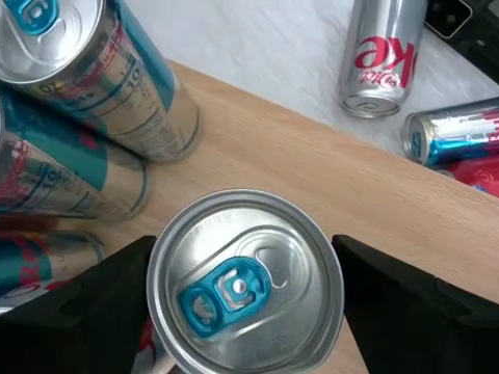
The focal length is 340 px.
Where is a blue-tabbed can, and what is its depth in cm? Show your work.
Pixel: (481, 129)
Edges: (468, 104), (477, 157)
Span in the image = √((477 - 468)² + (157 - 104)²) = 54 px
Physical span ≈ 4.8 cm
Depth = focal length × physical span / span in the image = 340 × 4.8 / 54 = 30.2 cm
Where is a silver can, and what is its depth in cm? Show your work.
Pixel: (245, 286)
Edges: (148, 282), (342, 282)
Span in the image = 342 - 148 = 194 px
Physical span ≈ 5.0 cm
Depth = focal length × physical span / span in the image = 340 × 5.0 / 194 = 8.8 cm
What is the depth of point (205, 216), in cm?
9.4
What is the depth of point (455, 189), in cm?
19.9
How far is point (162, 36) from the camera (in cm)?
41.7
